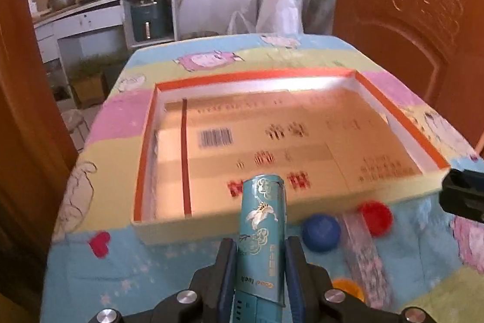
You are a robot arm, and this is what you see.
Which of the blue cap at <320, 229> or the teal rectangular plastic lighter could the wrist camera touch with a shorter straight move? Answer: the teal rectangular plastic lighter
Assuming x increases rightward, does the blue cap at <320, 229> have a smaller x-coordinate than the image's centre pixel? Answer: no
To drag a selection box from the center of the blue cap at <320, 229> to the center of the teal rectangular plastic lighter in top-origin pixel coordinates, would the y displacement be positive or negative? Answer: positive
